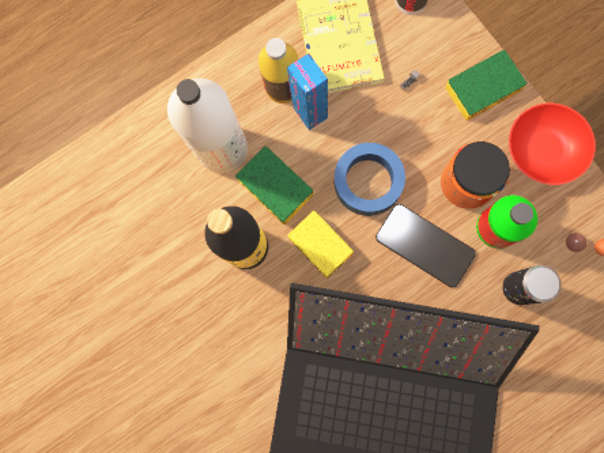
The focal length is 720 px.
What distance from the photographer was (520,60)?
2106mm

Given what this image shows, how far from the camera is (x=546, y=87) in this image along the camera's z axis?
209.2 cm

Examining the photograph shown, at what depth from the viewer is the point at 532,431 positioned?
1.142 m

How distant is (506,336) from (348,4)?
61.3cm

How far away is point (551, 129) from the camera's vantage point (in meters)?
1.201

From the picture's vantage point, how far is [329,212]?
1200 millimetres

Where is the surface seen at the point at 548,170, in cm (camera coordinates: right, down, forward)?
(40.4, -9.3, 119.1)

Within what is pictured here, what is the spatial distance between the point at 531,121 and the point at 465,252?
24.4cm

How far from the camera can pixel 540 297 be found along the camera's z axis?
3.403 feet

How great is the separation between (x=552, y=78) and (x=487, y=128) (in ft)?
3.329

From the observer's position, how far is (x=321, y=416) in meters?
1.145

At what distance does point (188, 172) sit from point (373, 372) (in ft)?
1.474

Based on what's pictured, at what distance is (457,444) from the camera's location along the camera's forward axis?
1132 mm

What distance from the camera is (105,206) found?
1.216 m

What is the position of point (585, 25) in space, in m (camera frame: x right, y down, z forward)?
(0.832, -0.593, 2.114)

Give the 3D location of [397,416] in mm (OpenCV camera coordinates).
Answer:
(148, 294, 1141)
